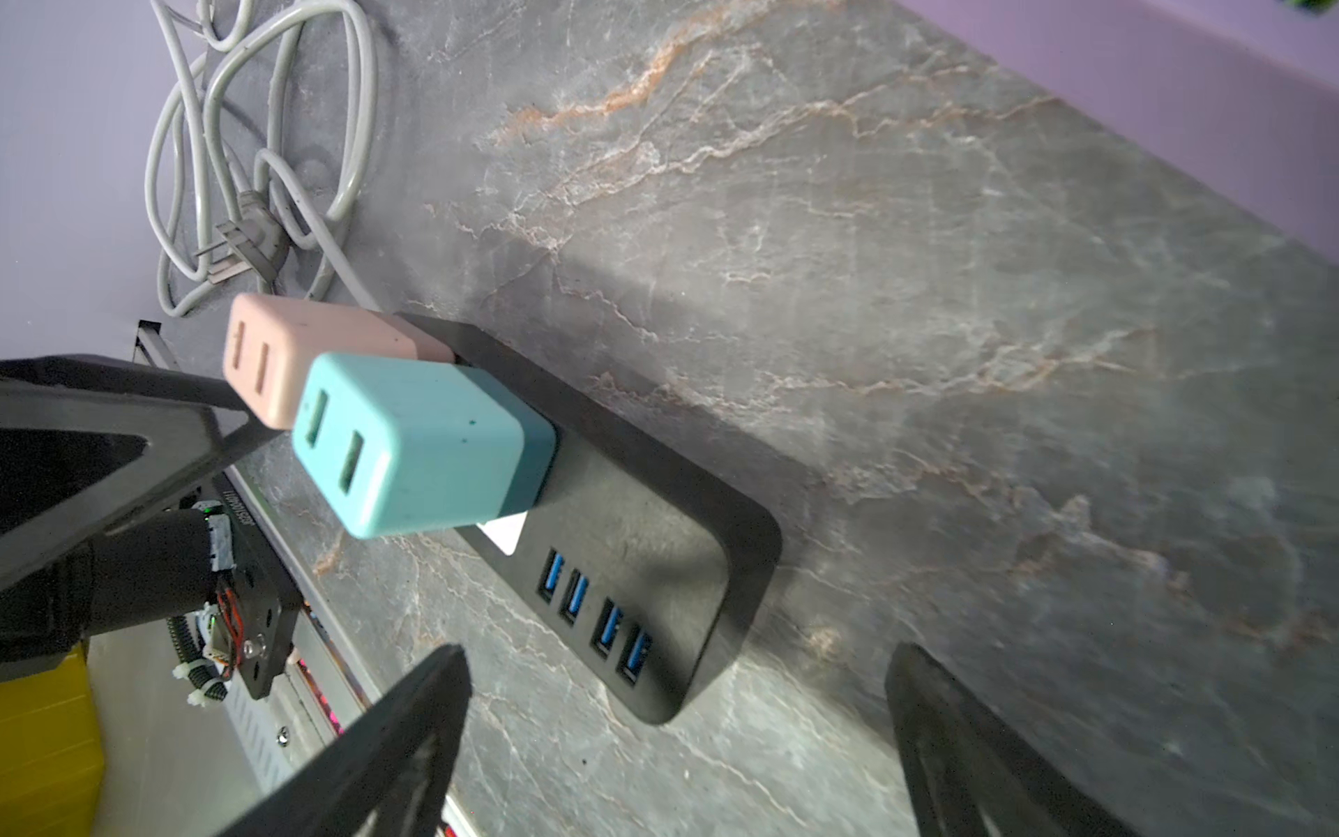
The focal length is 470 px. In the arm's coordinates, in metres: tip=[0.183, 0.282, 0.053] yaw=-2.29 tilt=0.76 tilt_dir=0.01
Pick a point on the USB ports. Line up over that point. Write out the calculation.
USB ports: at (607, 628)
Where the gripper would land: (699, 649)
Error right in the picture ~ -0.028 m
Error up in the picture ~ -0.002 m
Picture right, in the arm's axes = (cos(yaw), sin(yaw)) = (cos(-2.29), sin(-2.29)) = (-0.659, -0.752)
Picture up, in the arm's axes = (-sin(yaw), cos(yaw)) = (0.752, -0.659)
Move = error right * picture right + error up * picture up = -0.028 * (-0.659, -0.752) + (-0.002) * (0.752, -0.659) = (0.017, 0.022) m
Goal = tip + move = (0.183, 0.282) + (0.017, 0.022) = (0.200, 0.304) m
Length of the move = sqrt(0.017**2 + 0.022**2) = 0.028 m
Already lined up (within 0.02 m)? 0.028 >= 0.02, so no
